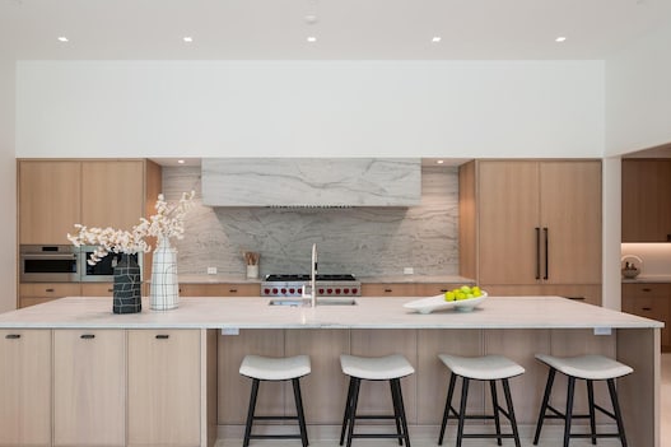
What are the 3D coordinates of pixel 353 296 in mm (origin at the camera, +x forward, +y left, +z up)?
(5018, -181, -751)

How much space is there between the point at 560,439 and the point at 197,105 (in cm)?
457

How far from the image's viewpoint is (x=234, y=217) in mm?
5737

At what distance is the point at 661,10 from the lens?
14.1 ft

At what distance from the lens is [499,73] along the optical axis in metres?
5.47

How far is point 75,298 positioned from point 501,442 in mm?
3207

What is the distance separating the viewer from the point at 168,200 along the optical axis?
5766mm

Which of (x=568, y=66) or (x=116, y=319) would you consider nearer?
(x=116, y=319)

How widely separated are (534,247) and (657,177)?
1.80 meters

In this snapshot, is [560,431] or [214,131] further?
[214,131]

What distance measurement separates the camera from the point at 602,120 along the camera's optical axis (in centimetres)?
550

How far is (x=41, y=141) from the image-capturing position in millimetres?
5240

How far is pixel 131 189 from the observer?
16.8 feet

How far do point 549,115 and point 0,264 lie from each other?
6.06 metres

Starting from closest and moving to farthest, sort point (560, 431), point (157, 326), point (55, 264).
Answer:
point (157, 326), point (560, 431), point (55, 264)

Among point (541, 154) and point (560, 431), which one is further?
point (541, 154)

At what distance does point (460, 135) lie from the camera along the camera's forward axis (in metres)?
5.43

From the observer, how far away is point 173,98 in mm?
5326

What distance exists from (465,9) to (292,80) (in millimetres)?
1998

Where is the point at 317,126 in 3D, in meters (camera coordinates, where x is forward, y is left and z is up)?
(5.40, 0.20, 1.07)

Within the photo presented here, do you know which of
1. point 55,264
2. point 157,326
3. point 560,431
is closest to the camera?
point 157,326

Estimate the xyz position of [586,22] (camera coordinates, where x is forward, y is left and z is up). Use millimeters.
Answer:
(4503, -2269, 1821)

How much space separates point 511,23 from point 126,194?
4.15m
